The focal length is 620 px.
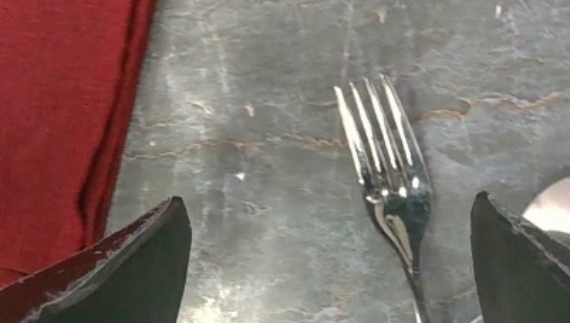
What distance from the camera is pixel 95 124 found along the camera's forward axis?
0.23m

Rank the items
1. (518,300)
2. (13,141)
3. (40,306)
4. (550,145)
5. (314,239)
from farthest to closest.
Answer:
(13,141) → (314,239) → (550,145) → (518,300) → (40,306)

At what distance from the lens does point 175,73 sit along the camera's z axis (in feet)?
0.76

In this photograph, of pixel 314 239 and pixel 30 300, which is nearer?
pixel 30 300

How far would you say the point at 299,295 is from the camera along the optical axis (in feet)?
0.71

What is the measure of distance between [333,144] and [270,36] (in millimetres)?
46

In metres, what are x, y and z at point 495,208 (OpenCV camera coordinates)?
(0.046, 0.010, 0.131)

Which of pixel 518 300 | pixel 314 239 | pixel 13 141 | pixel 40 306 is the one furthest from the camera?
pixel 13 141

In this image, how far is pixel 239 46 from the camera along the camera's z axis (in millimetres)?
226

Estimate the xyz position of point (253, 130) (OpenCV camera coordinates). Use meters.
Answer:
(-0.011, -0.011, 0.223)

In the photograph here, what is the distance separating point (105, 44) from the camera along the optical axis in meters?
0.23

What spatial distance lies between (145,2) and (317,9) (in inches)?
2.51

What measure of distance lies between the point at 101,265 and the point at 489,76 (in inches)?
5.78

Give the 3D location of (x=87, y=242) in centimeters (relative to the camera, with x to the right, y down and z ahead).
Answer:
(-7.1, 2.9, 23.2)

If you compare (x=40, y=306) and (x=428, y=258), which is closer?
(x=40, y=306)

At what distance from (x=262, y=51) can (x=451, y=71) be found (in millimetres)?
68

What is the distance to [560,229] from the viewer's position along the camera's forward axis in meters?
0.19

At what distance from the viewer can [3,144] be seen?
24.7 centimetres

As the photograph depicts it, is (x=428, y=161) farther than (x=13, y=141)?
No

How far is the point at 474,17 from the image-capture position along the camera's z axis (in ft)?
0.67

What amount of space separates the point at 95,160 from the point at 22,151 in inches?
1.27

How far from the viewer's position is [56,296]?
0.09 m
